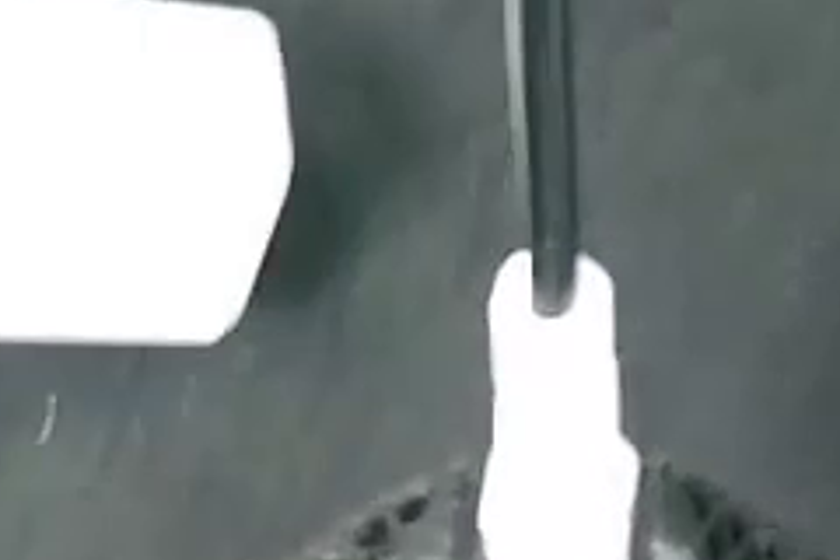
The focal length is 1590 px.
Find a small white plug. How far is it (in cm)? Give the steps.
Pixel: (554, 421)
Edge pixels: (480, 534), (630, 544)
Span in the image = sqrt((630 - 480)^2 + (544 - 534)^2) = 150 px
Real span ≈ 1.2 cm
Distance = focal length * real span / span in the image = 1590 * 1.2 / 150 = 12.7 cm
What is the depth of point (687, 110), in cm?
19.0
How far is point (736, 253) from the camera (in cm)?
19.4
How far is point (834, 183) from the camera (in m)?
0.19
